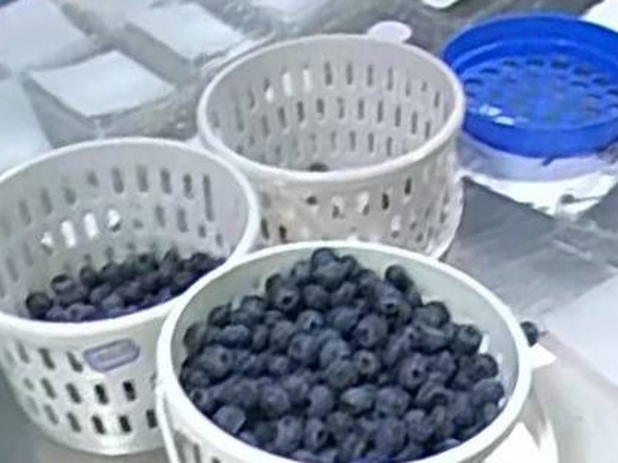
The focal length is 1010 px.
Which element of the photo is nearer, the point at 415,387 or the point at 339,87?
the point at 415,387

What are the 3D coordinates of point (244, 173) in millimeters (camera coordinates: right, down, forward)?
(-40, -36, 636)

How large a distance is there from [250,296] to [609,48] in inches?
20.25

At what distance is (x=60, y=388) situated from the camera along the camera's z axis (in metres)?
0.578

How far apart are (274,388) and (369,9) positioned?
0.614 metres

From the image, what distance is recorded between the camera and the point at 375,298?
0.552 m

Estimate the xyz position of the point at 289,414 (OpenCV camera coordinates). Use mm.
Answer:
(-9, 89, 491)

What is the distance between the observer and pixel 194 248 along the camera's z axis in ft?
2.331

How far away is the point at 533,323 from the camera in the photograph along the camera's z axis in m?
0.668

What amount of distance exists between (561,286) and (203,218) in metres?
0.257

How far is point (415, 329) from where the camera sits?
0.539 meters

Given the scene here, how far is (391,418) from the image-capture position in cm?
49.6

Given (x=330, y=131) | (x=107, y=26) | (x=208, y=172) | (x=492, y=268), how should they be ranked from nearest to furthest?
(x=208, y=172)
(x=492, y=268)
(x=330, y=131)
(x=107, y=26)

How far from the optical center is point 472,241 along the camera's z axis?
75.5 cm

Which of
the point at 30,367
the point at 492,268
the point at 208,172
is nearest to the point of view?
the point at 30,367

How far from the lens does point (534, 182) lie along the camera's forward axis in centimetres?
80.6

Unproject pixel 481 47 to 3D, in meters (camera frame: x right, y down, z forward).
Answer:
(0.161, -0.171, 0.935)

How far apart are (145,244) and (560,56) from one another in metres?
0.444

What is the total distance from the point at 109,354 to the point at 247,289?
0.270ft

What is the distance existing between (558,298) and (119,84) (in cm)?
45.2

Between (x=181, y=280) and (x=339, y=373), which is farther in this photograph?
(x=181, y=280)

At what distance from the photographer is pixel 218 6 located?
3.419ft

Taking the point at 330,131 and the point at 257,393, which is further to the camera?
the point at 330,131
